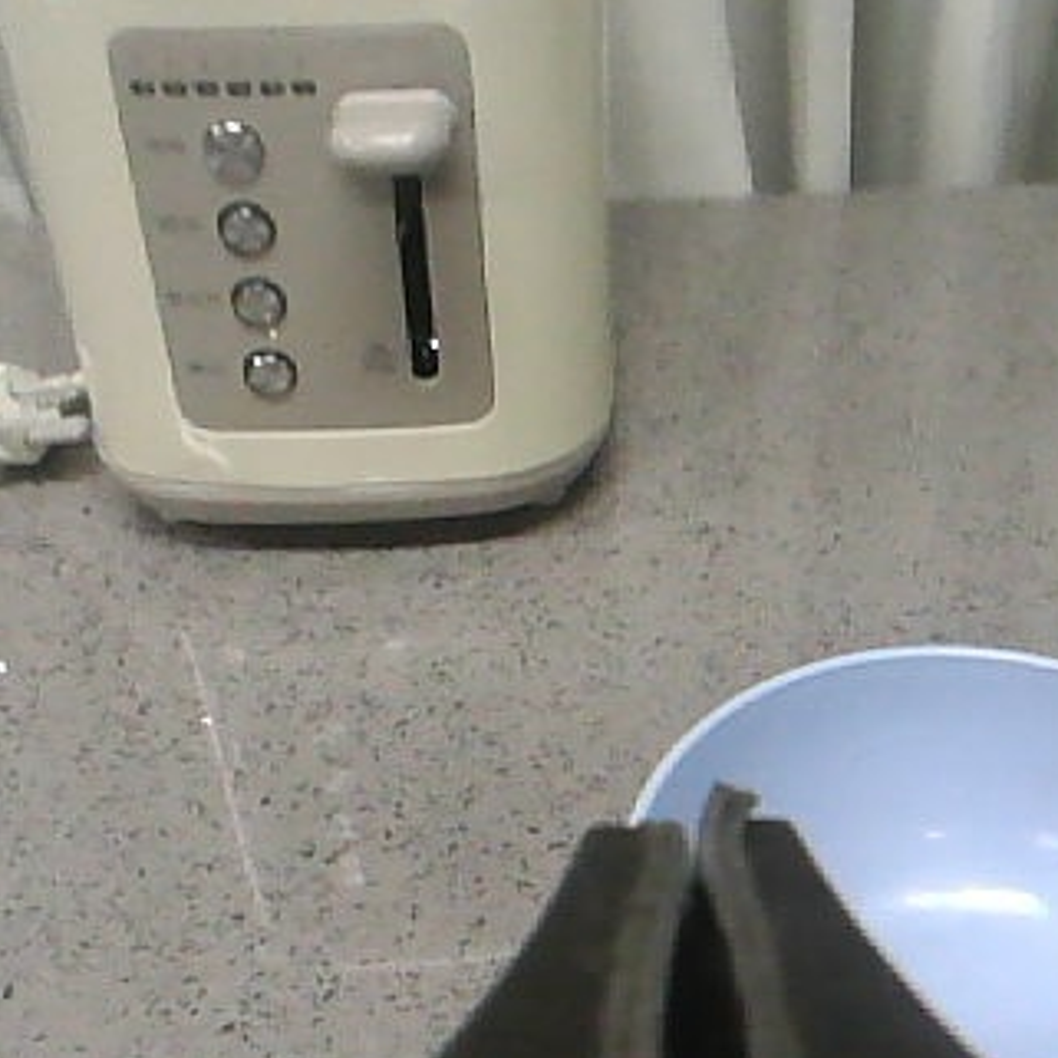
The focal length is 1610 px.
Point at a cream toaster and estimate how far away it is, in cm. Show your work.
Position in the image: (304, 169)
Endpoints: (34, 182), (604, 182)
Apparent span = 604 - 34 = 570 px
True span ≈ 14.3 cm
Distance = focal length × true span / apparent span = 1610 × 14.3 / 570 = 40.4 cm
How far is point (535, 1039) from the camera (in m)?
0.09
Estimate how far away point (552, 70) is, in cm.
39.4
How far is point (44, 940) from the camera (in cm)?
35.2
